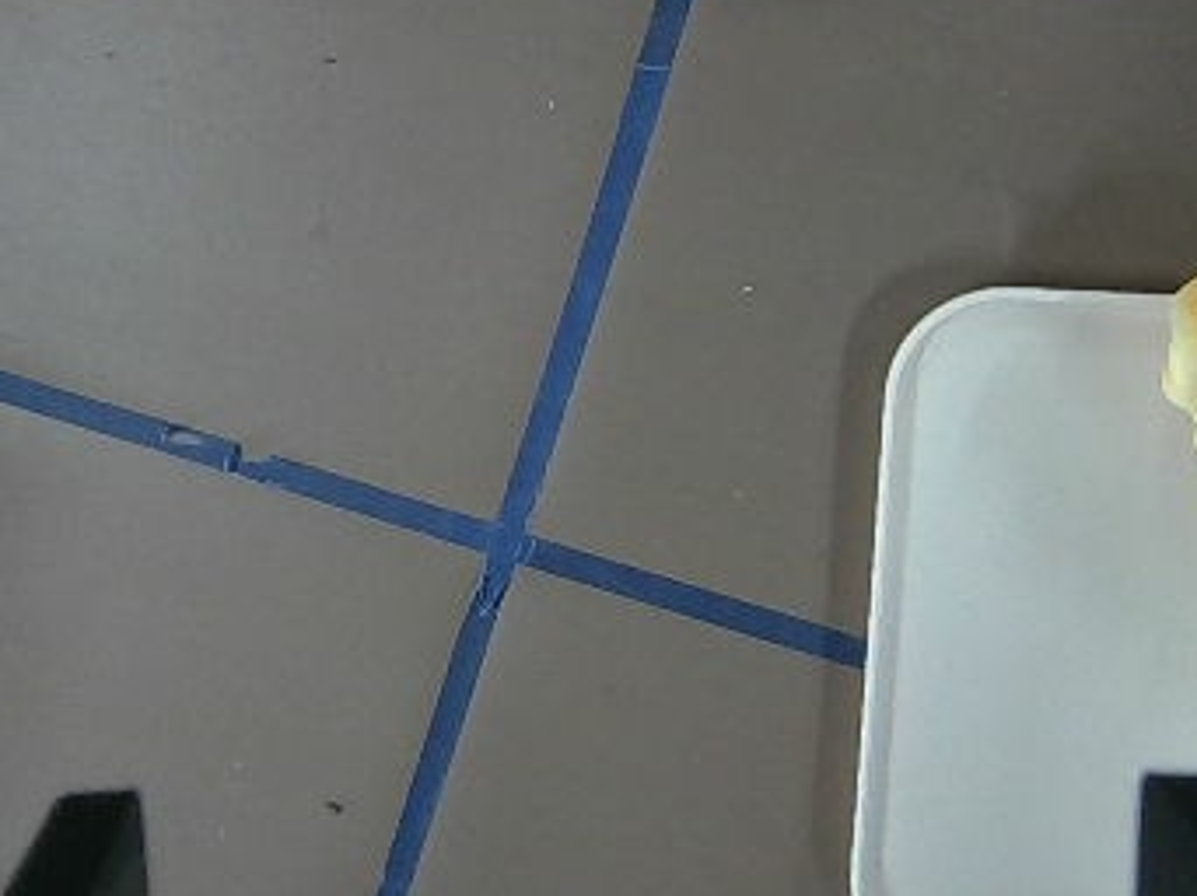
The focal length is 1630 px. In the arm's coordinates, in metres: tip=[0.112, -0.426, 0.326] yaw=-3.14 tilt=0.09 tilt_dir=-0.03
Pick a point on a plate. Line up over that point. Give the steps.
Plate: at (1083, 631)
Spot straight below the gripper: (658, 304)
Offset right in the image ≈ 0.126 m
Offset up in the image ≈ -0.100 m
Image right, in the arm's axes = (cos(yaw), sin(yaw)) = (cos(-3.14), sin(-3.14)) = (-1.000, -0.002)
Image up, in the arm's axes = (-sin(yaw), cos(yaw)) = (0.002, -1.000)
Move = offset right × image right + offset up × image up = 0.126 × (-1.000, -0.002) + (-0.100) × (0.002, -1.000) = (-0.126, 0.100) m
Target = tip + move = (0.112, -0.426) + (-0.126, 0.100) = (-0.014, -0.326) m
Length of the move = √((-0.126)² + 0.100²) = 0.161 m
Lined up already (within 0.02 m)? 0.161 ≥ 0.02, so no
